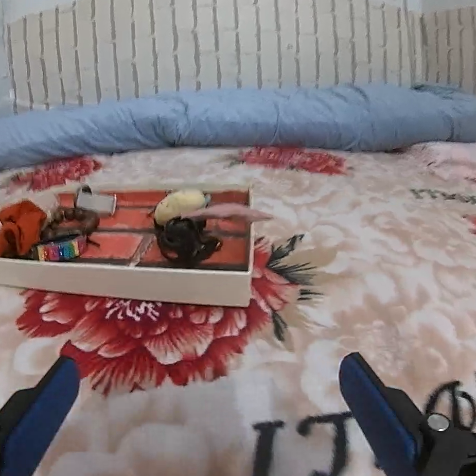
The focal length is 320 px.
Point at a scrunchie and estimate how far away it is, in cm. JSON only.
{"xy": [19, 226], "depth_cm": 30.5}
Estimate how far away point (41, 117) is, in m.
0.84
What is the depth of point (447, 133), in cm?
68.8
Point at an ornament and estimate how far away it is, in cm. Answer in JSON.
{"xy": [181, 203], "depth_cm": 33.5}
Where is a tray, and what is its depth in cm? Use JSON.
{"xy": [115, 285], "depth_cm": 27.0}
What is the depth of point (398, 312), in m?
0.24
